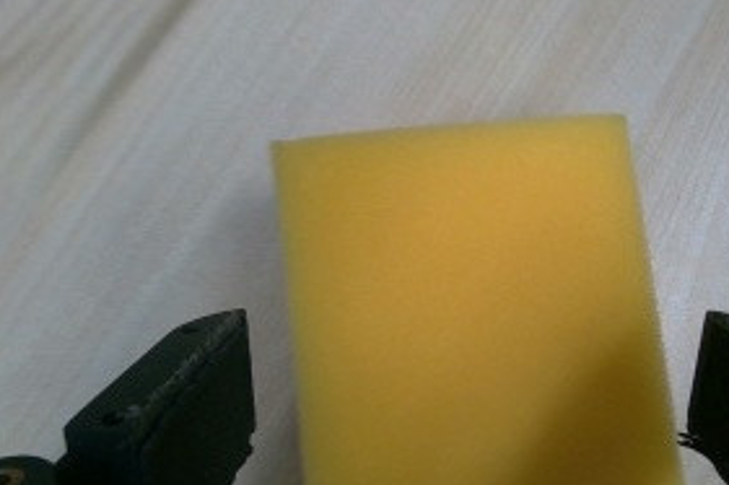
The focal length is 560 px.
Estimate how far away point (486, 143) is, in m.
0.11
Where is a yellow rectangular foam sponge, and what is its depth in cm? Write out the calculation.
Pixel: (476, 369)
Edge pixels: (299, 395), (663, 360)
Size in the image = sqrt((663 - 299)^2 + (395 - 360)^2) = 366 px
Actual size ≈ 6.3 cm
Depth = focal length * actual size / size in the image = 560 * 6.3 / 366 = 9.6 cm
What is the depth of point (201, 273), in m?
0.13
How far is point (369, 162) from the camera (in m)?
0.10
